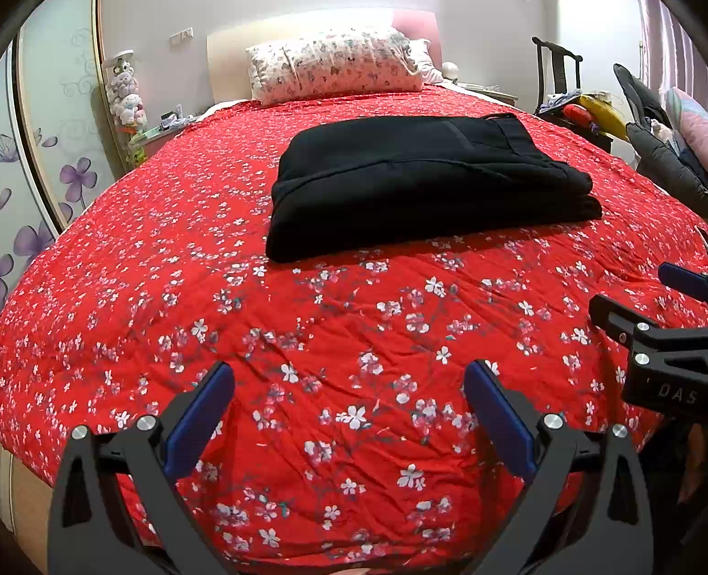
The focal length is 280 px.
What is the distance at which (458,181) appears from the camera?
162mm

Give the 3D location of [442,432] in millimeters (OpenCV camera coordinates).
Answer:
(37, 59, 100)

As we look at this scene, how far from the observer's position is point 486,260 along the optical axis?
164mm

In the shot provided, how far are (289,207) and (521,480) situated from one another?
0.187 meters

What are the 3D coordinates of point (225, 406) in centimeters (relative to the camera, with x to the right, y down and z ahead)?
(-5.4, 5.0, 10.1)

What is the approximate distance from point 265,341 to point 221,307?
3.6 centimetres

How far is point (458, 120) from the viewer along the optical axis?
0.965 ft

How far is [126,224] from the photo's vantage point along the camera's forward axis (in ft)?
1.006

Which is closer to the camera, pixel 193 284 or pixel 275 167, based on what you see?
pixel 193 284

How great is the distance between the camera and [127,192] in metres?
0.414

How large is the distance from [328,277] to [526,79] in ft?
8.048

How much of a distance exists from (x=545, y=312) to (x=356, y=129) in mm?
257

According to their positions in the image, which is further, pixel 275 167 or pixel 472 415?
pixel 275 167

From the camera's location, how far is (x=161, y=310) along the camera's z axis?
147 millimetres

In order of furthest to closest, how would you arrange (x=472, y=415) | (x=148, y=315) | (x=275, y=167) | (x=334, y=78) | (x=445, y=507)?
(x=334, y=78) → (x=275, y=167) → (x=148, y=315) → (x=472, y=415) → (x=445, y=507)

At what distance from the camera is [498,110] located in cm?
72.3

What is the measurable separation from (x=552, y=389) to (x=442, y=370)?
2.33 inches

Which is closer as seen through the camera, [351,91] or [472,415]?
[472,415]

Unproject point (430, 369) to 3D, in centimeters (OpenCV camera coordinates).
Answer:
(3.5, 3.7, 12.0)

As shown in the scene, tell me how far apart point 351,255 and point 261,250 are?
2.62 inches

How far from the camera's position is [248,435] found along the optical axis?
104mm

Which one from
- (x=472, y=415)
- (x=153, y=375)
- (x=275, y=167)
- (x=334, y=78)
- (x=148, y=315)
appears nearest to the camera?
(x=472, y=415)

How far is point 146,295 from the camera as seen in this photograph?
0.157 metres
